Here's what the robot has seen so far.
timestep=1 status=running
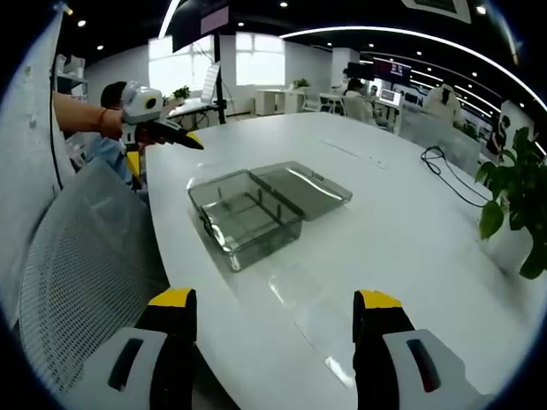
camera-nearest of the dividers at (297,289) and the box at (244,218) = The dividers.
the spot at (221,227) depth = 0.279 m.
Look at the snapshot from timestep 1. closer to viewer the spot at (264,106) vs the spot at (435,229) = The spot at (435,229).
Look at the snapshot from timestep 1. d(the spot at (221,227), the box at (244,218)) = 0.040 m.
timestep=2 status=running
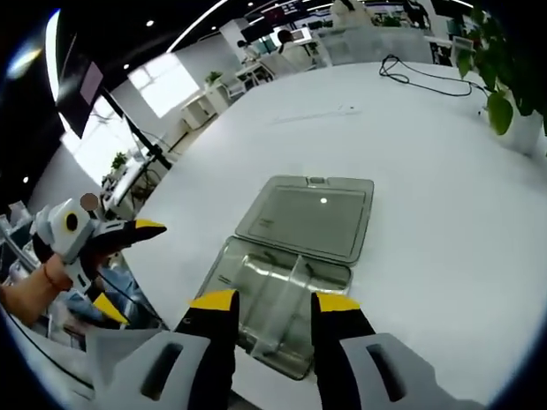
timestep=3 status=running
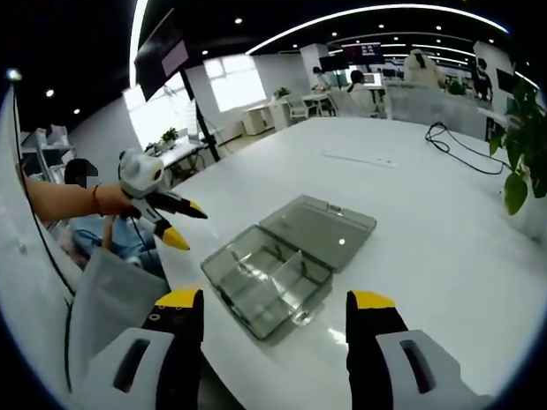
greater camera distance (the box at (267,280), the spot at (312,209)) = The spot at (312,209).
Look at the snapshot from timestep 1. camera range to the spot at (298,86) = 3.713 m.
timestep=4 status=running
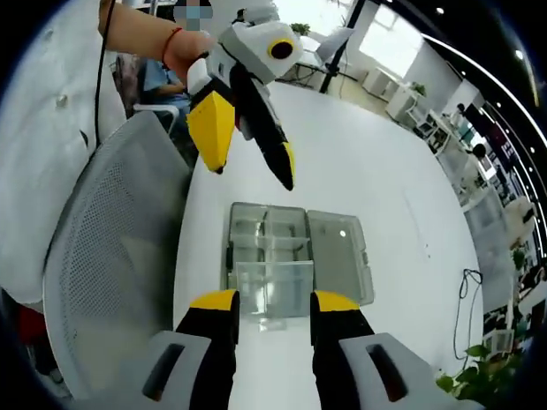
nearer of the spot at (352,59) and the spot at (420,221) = The spot at (420,221).
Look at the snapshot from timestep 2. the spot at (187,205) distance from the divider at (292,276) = 0.371 m.
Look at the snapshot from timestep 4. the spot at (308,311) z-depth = 0.215 m.
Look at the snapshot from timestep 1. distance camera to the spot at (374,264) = 0.221 m.
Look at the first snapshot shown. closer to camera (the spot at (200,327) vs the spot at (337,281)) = The spot at (200,327).
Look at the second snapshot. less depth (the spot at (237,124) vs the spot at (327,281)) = The spot at (327,281).
